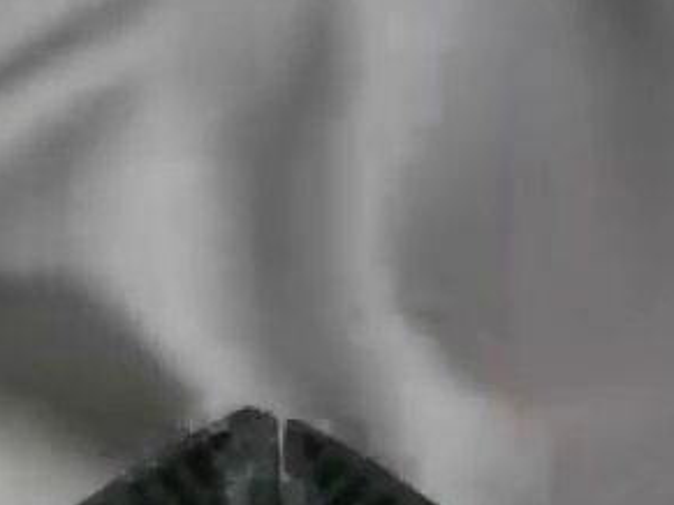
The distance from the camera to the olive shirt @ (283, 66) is 5.4 inches.
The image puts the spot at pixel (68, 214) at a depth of 5.9 inches.
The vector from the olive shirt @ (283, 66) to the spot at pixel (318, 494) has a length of 2.2 inches.
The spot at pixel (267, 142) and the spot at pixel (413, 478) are 2.5 inches apart.
